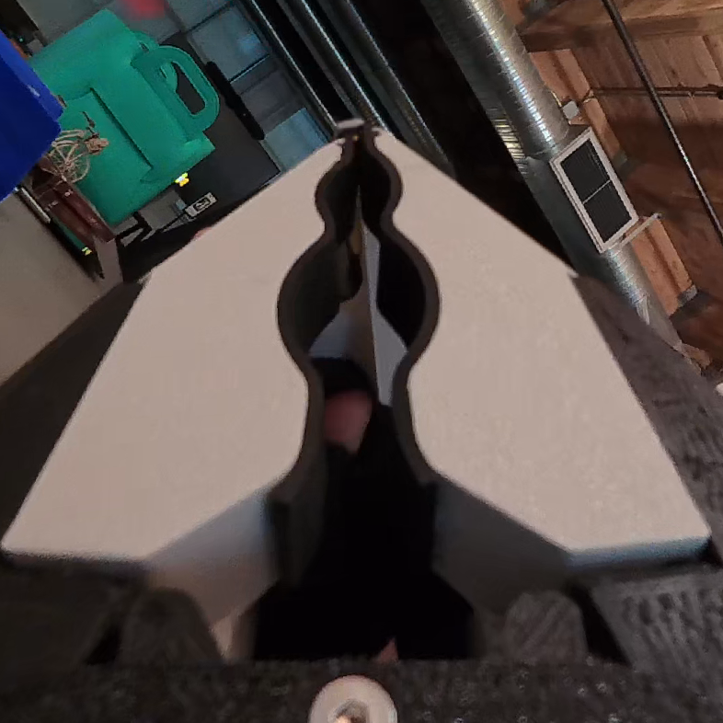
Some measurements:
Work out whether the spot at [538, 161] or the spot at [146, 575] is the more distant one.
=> The spot at [538, 161], it's more distant.
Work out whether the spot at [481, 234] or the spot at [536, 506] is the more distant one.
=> The spot at [481, 234], it's more distant.
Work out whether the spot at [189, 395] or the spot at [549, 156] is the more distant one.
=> The spot at [549, 156], it's more distant.
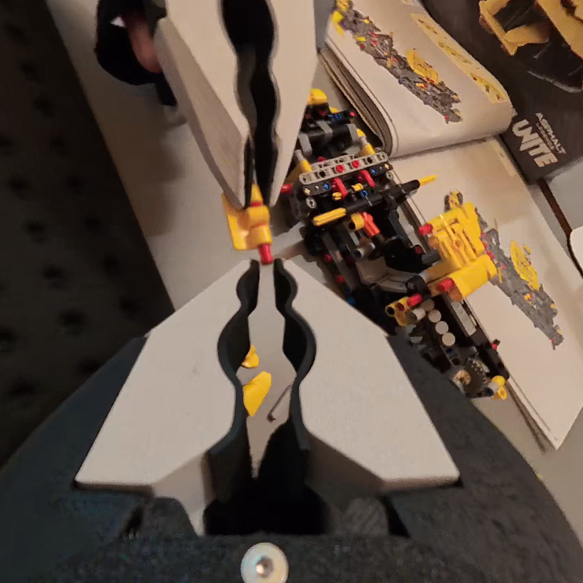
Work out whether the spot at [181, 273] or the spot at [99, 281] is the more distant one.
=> The spot at [181, 273], it's more distant.
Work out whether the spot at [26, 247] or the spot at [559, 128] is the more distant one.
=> The spot at [559, 128], it's more distant.
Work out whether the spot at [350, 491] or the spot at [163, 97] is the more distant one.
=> The spot at [163, 97], it's more distant.
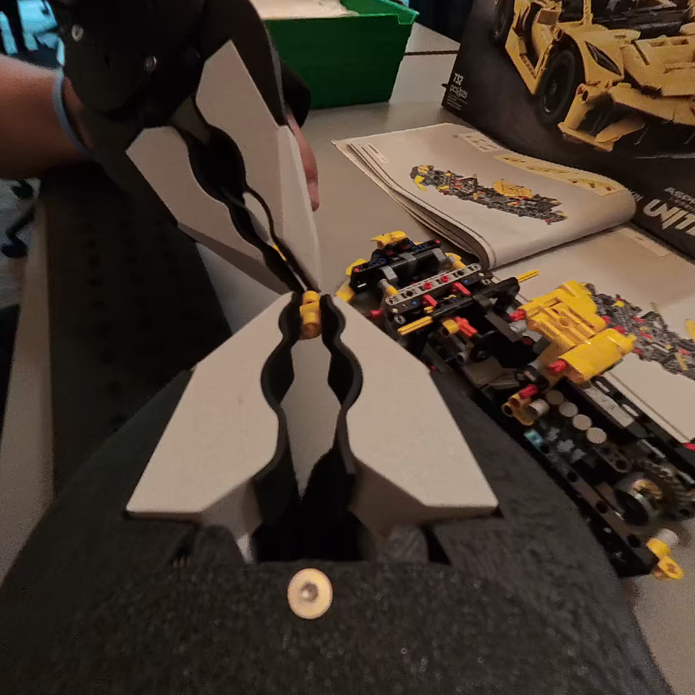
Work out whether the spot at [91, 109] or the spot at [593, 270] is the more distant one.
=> The spot at [593, 270], it's more distant.
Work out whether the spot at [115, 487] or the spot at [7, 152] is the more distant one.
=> The spot at [7, 152], it's more distant.
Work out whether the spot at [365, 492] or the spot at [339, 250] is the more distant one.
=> The spot at [339, 250], it's more distant.
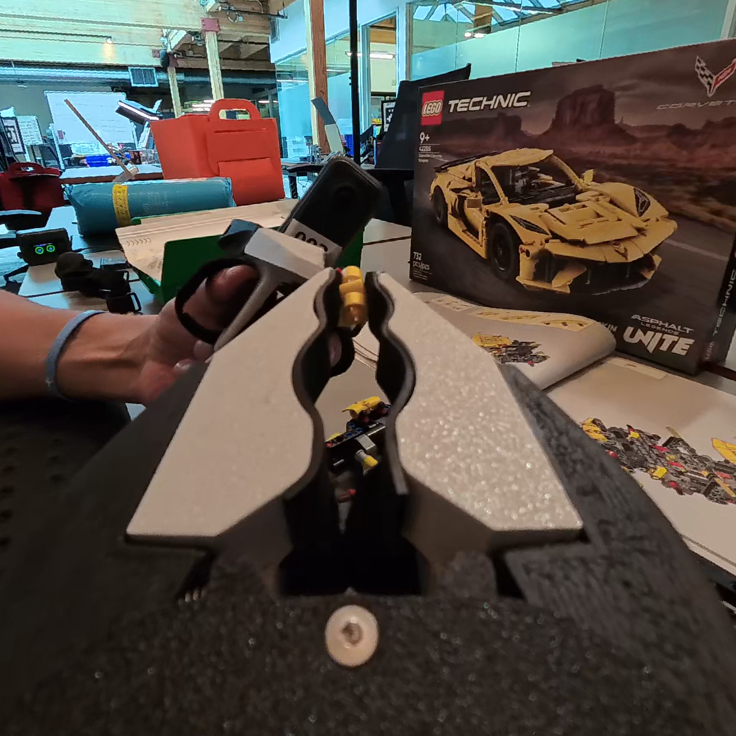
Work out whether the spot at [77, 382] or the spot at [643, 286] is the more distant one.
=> The spot at [643, 286], it's more distant.
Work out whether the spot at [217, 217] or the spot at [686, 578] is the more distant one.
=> The spot at [217, 217], it's more distant.
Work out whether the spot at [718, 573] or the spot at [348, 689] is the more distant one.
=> The spot at [718, 573], it's more distant.
